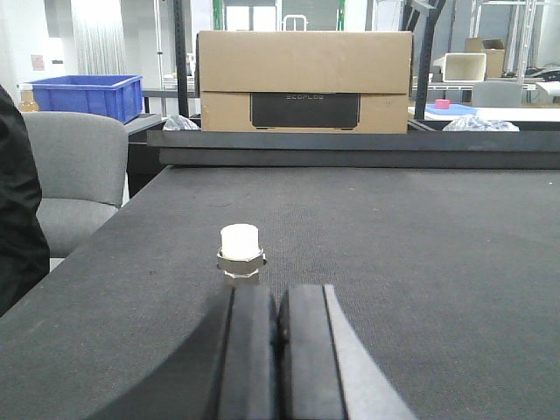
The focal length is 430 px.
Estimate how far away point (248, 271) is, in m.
0.369
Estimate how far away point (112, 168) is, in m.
1.180
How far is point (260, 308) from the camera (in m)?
0.091
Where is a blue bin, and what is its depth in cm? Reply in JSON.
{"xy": [114, 96], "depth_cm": 156.1}
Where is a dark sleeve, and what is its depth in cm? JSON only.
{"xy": [24, 248], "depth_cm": 72.1}
